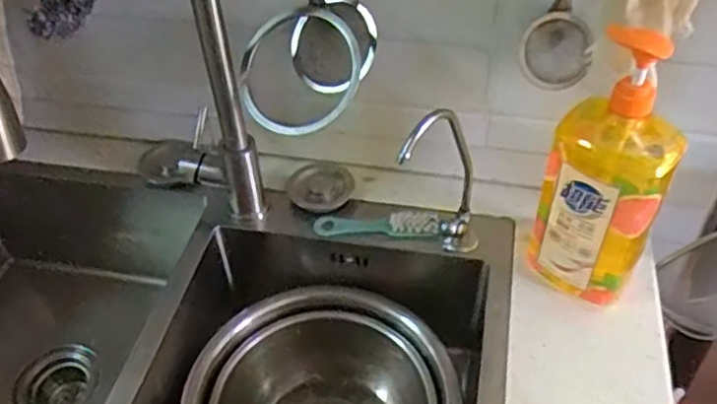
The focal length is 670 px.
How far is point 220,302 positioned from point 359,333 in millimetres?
186

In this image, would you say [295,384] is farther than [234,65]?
Yes

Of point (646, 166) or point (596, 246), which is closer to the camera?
point (646, 166)

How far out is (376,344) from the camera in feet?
2.836

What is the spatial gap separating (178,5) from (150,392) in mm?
436

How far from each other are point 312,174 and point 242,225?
0.109 meters

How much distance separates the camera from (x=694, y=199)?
77.8 cm

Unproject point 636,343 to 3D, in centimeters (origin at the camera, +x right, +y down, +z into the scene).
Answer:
(28.2, 14.3, 68.1)

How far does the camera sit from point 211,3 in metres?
0.646

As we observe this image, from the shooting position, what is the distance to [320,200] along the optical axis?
2.789ft

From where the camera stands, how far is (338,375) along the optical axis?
0.859 m

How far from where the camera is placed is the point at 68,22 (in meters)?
0.704

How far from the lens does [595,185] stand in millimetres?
623

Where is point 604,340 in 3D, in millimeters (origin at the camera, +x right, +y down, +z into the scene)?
(250, 141, 685)

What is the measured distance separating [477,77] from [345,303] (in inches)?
12.22

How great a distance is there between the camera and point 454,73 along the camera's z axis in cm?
75.8

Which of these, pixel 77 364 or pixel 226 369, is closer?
pixel 226 369

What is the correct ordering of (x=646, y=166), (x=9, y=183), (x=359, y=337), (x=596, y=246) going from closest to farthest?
(x=646, y=166), (x=596, y=246), (x=359, y=337), (x=9, y=183)

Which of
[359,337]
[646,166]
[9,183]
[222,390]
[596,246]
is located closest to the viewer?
[646,166]

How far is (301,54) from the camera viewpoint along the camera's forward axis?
2.380 ft

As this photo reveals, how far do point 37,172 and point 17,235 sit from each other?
106 mm

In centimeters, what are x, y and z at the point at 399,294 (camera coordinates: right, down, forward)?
(5.6, 12.7, 92.6)

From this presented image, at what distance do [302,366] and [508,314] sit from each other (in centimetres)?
27.5
